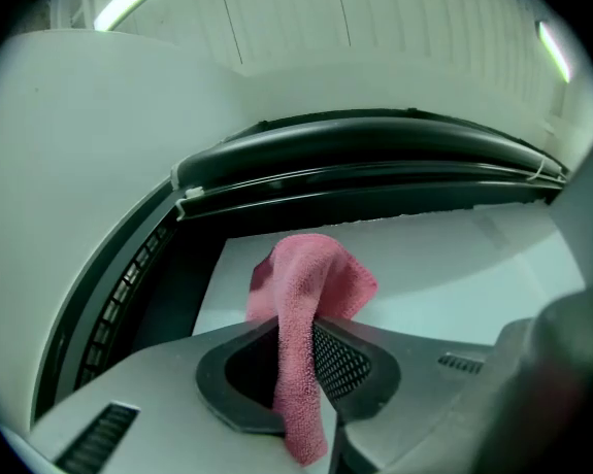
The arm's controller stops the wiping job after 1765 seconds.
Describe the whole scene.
A gripper with dark, textured fingertips holds a pink cloth in front of a pale flat panel. The panel is bordered by black trim, with a rounded black bar across its top. Smooth white surfaces surround it, and a light ceiling with bright lights is visible above.
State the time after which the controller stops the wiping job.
The controller stops the wiping job after 1765 seconds.
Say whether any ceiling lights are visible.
Yes, bright lights can be seen near the top of the photo.
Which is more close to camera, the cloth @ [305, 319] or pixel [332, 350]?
pixel [332, 350]
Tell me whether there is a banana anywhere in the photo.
No, there is no banana in the photo.
